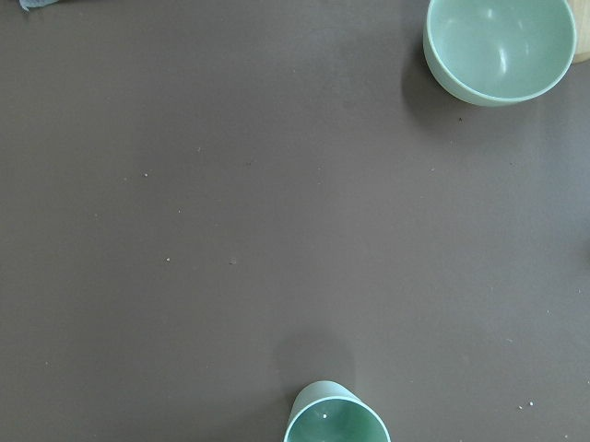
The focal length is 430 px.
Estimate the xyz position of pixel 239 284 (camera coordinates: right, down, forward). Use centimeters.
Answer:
(-5.2, 5.9, 39.2)

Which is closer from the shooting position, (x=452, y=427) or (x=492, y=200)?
(x=452, y=427)

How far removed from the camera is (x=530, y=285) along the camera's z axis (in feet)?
1.331

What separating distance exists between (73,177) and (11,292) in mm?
116

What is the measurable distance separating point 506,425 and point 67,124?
0.494m

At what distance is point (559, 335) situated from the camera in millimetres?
402

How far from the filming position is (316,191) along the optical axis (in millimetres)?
405

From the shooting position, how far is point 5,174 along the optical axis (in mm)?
391

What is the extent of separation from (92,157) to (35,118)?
0.215 ft

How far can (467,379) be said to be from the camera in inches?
15.48

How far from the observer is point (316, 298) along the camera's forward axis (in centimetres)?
39.4

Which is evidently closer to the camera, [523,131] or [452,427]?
[452,427]

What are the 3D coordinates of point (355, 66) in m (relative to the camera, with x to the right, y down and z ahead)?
(0.058, -0.151, 0.420)

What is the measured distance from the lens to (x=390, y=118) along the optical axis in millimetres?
416

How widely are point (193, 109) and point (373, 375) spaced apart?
0.986 feet

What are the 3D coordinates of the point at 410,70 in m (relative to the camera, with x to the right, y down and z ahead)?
(0.114, -0.148, 0.423)

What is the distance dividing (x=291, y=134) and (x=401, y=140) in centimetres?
10.7

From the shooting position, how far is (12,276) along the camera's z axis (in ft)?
1.253

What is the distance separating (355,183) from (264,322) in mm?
156

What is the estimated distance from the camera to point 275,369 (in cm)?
38.5

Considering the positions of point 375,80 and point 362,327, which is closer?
point 362,327
